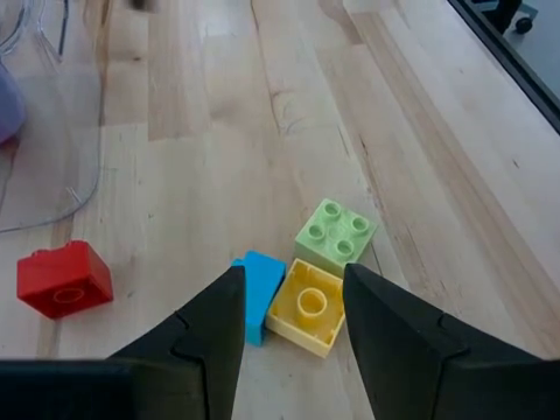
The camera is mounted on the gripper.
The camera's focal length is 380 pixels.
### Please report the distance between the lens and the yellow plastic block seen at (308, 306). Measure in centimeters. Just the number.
17.5

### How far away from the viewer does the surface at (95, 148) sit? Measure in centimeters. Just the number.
24.6

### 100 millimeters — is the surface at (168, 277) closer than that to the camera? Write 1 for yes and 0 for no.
0

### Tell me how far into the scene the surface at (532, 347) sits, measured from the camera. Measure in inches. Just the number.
7.2

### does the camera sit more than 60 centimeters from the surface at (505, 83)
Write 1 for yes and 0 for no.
0

